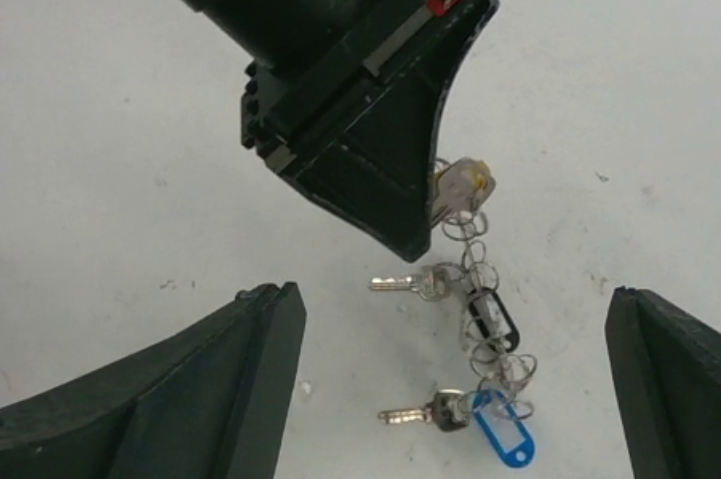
**Question:** Does the TCP fall short of the silver key located at x=430, y=285 after 0.09 meters along its heading? True or false?
**Answer:** True.

**Question:** Relative to my fingertips, how far to the side is the silver key located at x=430, y=285? Report lengths in m. Count right as positive.
**Answer:** -0.020

